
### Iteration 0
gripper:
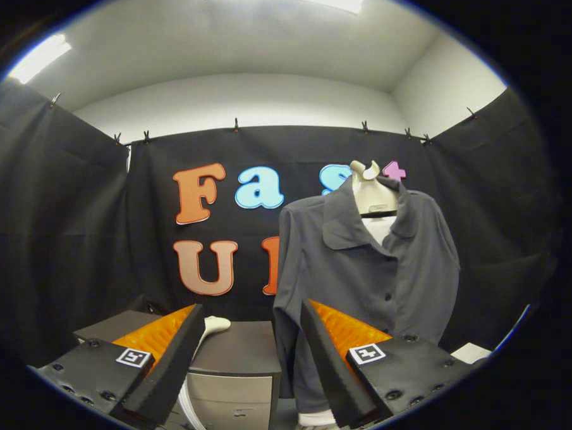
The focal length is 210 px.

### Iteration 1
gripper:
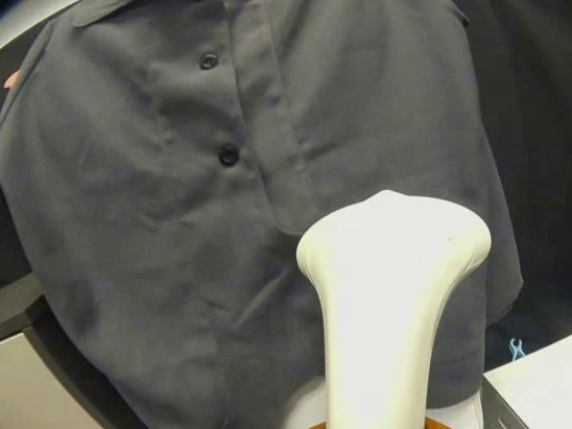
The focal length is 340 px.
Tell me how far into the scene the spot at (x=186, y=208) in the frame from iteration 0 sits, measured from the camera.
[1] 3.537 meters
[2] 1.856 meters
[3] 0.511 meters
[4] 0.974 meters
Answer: 4
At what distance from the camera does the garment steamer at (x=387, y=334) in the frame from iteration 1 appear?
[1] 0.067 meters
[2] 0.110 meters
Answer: 2
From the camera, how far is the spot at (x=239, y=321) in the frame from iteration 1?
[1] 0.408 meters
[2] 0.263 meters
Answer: 2
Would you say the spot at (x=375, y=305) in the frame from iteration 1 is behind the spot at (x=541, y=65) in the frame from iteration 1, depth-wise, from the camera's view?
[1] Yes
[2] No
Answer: 2
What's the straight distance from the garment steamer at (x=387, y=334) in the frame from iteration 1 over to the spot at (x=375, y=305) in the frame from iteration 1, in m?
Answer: 0.014 meters.
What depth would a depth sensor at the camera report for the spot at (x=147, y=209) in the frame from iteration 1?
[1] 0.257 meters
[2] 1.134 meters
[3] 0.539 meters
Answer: 1
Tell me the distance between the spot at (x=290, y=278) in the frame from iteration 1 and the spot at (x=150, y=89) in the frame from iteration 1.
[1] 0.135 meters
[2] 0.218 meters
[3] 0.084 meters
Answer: 2
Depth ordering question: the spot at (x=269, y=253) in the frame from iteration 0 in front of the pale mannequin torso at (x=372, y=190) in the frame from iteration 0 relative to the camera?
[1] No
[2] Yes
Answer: 1
